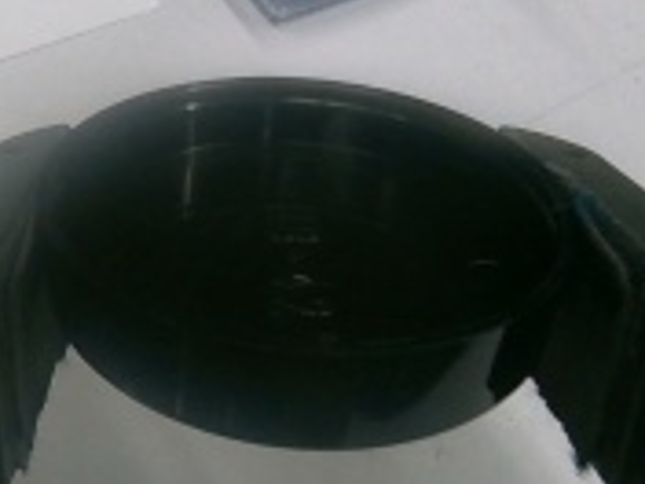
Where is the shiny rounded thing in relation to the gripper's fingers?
Between the two fingers
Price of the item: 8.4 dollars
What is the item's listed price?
The item's listed price is 8.4 dollars.
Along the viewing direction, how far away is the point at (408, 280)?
8.7 cm
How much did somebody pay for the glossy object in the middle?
The photo can't tell me what it cost.
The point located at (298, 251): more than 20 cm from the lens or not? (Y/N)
N
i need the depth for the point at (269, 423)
6.8 cm
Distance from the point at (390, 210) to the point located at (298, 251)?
1.1 cm
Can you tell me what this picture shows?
A shiny, dark, rounded object sits between two dark gripper fingers above a pale surface.
